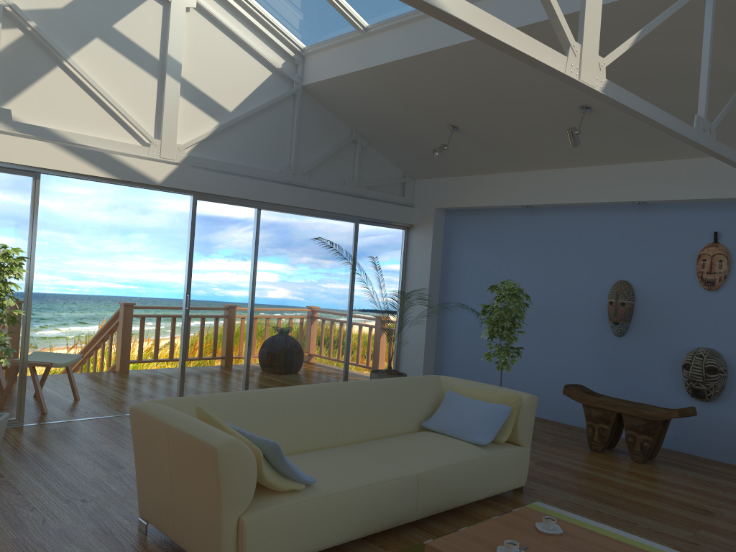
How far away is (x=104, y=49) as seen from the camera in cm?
525

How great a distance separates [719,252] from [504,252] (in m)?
2.21

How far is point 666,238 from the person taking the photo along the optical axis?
19.0ft

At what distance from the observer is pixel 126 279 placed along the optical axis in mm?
11811

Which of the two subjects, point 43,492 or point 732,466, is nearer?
point 43,492

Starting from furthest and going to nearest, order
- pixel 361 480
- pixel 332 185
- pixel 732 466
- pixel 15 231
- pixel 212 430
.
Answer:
pixel 332 185 > pixel 732 466 > pixel 15 231 > pixel 361 480 > pixel 212 430

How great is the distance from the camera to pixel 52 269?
11.2 m

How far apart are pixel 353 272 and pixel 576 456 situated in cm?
312

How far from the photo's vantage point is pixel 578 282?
6.39 m

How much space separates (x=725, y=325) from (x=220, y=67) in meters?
5.04

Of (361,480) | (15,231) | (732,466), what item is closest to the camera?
(361,480)

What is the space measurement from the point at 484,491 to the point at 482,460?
0.60 feet

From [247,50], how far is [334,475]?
4.48 metres

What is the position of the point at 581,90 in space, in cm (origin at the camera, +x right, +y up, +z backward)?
(92, 80, -276)

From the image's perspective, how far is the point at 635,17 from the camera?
4215 mm

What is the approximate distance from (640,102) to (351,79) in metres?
3.53

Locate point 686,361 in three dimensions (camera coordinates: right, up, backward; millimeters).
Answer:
(2738, -731, -5474)

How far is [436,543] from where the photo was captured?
280cm

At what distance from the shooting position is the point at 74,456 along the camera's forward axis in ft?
14.1

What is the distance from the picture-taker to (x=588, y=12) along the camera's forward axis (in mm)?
2701

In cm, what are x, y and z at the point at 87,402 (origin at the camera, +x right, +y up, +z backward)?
(-259, -116, -589)

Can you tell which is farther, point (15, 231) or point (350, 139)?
point (350, 139)

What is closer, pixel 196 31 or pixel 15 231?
pixel 15 231
